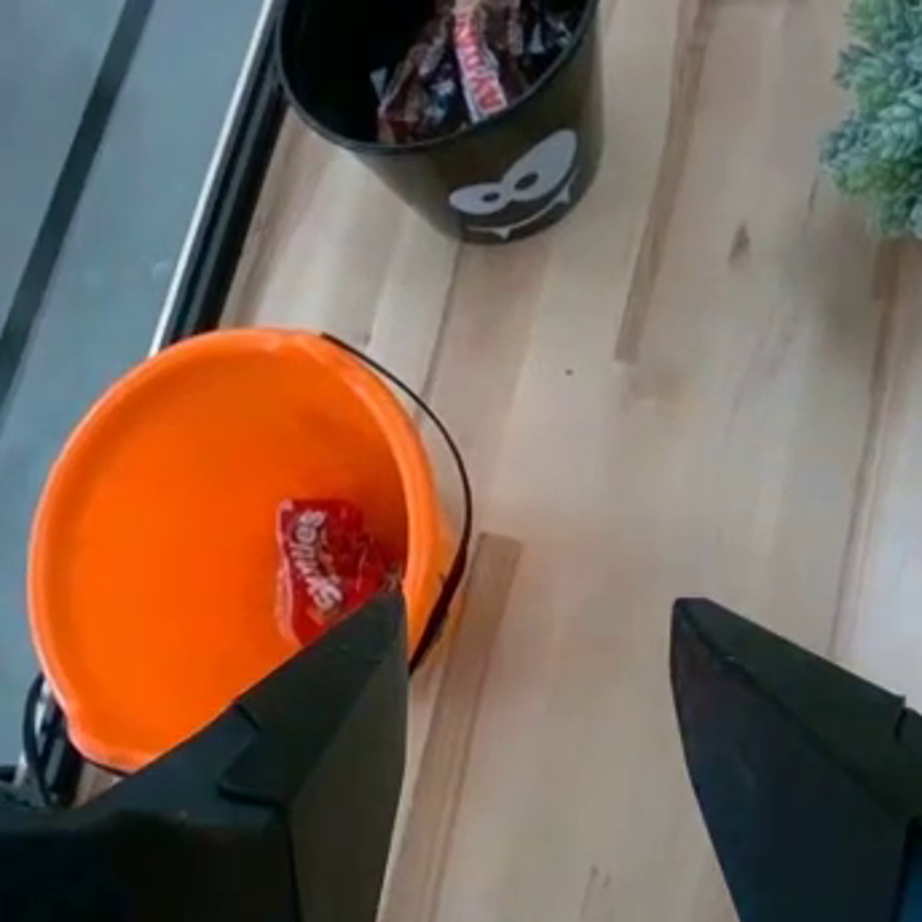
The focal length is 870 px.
- the orange bucket near (250, 422) offset from gripper (L/R): left: 4.0 inches
- the red candy packet near (339, 566) left/right of gripper: left
- forward fingertip travel left to the black bucket near (494, 180): 12.3 inches
- the orange bucket near (250, 422) depth value: 14.6 inches
- axial distance tip to the red candy packet near (339, 566): 10.7 inches
